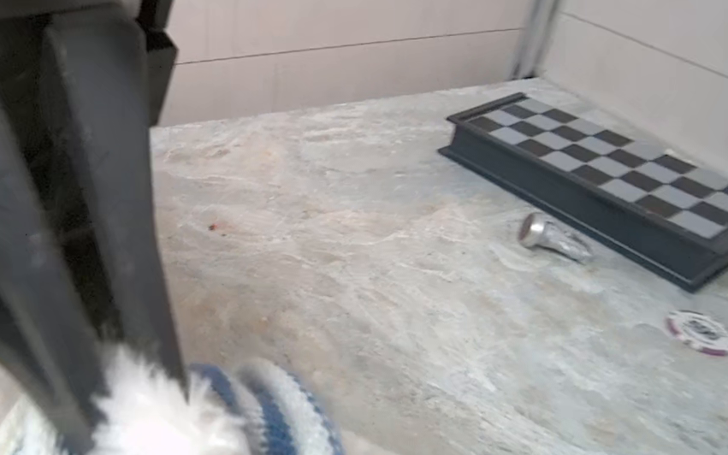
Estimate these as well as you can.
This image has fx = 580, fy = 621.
Prompt: closer to camera: the spot at pixel x=679, y=214 or the spot at pixel x=458, y=166?
Response: spot at pixel x=679, y=214

Prompt: closer to camera: the spot at pixel x=440, y=99 or the spot at pixel x=510, y=156?
Response: spot at pixel x=510, y=156

Prompt: closer to camera: the spot at pixel x=457, y=396 or the spot at pixel x=222, y=69?
Response: spot at pixel x=457, y=396

Prompt: Work out how far the spot at pixel x=436, y=310 is from the camera's viewpoint. Measure in cm.
Response: 48.5

